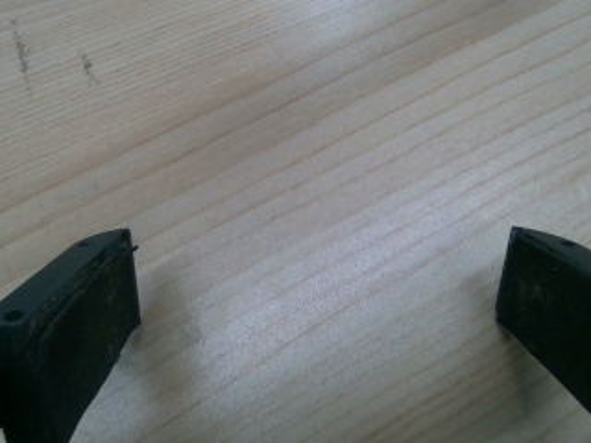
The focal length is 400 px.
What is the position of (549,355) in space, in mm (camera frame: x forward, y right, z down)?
(77, 47, 25)

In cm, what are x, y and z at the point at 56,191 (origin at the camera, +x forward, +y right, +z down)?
(11.4, -7.1, -0.9)

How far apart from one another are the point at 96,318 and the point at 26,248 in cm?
5.5

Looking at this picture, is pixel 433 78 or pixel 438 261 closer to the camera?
pixel 438 261

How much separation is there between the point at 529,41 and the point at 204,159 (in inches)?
4.45

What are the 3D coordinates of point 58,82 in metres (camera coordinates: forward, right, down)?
(0.132, -0.081, -0.048)

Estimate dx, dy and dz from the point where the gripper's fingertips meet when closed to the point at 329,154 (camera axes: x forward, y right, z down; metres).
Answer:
(0.006, 0.006, -0.026)

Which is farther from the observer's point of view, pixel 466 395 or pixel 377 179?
pixel 377 179

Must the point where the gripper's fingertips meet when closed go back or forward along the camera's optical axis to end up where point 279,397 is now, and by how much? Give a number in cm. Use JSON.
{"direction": "back", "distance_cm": 2.1}

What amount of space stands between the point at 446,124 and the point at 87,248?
0.10 metres

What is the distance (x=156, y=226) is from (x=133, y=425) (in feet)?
0.16

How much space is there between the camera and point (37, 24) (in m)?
0.14

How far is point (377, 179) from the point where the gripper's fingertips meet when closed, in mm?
27

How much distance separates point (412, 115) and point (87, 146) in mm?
101

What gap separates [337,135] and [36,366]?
0.312 feet

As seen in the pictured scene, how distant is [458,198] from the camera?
0.368 ft

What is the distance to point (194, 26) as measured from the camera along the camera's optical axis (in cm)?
14.1

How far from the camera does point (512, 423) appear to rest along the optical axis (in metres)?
0.09

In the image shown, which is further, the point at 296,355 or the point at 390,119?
the point at 390,119

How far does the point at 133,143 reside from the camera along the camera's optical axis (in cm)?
12.1

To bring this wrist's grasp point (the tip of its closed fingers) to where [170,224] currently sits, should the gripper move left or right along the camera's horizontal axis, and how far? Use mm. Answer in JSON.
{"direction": "left", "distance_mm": 39}

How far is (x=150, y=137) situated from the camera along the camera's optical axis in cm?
12.2

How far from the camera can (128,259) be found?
82 millimetres

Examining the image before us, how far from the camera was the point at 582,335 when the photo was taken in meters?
0.07

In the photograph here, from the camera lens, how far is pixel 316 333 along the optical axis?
9.8 cm
